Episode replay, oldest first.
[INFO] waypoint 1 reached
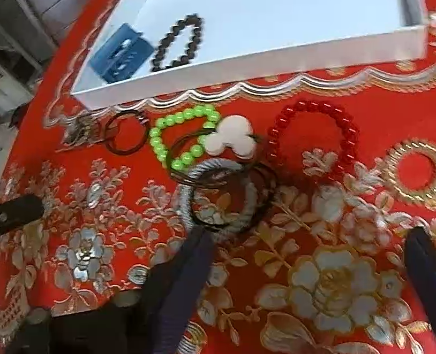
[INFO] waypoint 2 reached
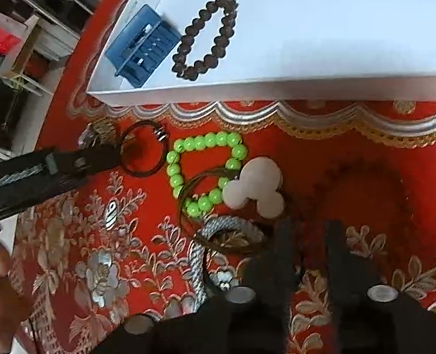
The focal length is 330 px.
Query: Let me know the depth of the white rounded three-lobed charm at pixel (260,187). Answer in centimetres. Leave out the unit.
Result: 17.7
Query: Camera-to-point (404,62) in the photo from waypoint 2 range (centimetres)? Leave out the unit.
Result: 15.1
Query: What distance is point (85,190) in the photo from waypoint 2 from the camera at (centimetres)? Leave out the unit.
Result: 30.1
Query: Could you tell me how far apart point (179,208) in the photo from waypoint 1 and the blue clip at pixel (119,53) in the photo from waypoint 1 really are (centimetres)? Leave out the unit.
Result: 20.3
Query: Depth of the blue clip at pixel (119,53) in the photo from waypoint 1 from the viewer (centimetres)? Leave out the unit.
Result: 33.7
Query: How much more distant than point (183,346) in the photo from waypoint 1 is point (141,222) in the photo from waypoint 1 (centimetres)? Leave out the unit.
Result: 5.4
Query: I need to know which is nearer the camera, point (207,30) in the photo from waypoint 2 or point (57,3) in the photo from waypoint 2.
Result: point (207,30) in the photo from waypoint 2
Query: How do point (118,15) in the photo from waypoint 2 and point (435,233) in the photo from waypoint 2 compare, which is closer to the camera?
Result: point (435,233) in the photo from waypoint 2
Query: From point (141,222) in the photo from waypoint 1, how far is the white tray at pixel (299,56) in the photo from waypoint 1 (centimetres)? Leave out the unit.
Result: 16.9
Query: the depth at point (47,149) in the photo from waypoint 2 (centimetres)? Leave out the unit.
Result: 16.2
